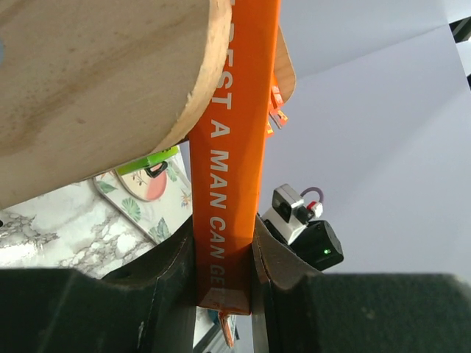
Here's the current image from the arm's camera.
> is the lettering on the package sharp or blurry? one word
Sharp
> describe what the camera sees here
A dark gripper holds an orange package with white text next to a large light wooden piece, with a marble-look surface, a plate and a plain grey area behind.
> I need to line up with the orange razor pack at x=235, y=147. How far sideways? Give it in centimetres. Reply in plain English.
0.6 cm right to line up with the orange razor pack at x=235, y=147.
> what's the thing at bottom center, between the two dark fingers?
It's the end of an orange package with white lettering on it.
